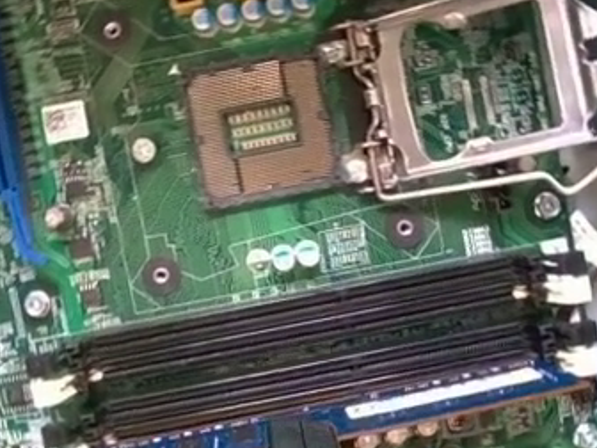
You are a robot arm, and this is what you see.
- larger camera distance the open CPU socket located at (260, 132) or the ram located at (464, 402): the open CPU socket
